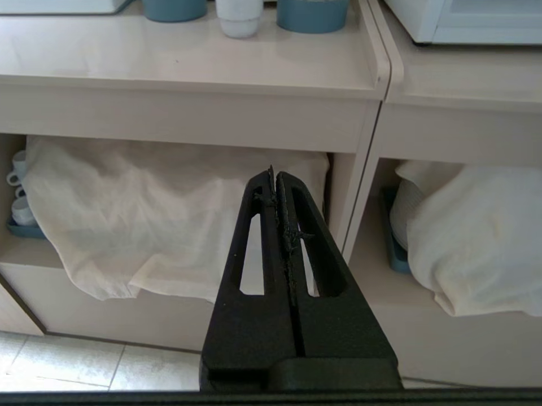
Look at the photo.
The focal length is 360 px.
sensor-to-spot at pixel 66,370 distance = 1.037 m
the spot at pixel 100,162 or the spot at pixel 351,101 farther away = The spot at pixel 100,162
the spot at pixel 38,214 camera distance = 0.808 m
